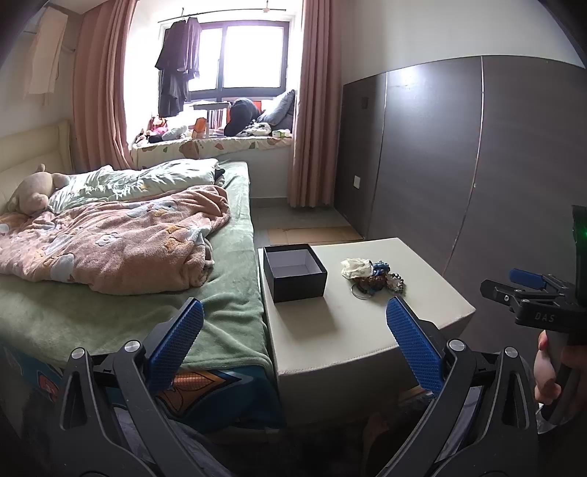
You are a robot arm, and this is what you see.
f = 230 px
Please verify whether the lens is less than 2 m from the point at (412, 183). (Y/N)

Y

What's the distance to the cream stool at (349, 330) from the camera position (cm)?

~37 cm

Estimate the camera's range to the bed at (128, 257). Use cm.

~39 cm

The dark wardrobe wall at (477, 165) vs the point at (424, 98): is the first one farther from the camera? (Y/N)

N

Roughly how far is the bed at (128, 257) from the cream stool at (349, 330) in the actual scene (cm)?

~47 cm

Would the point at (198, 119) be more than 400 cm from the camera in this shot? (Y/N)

N

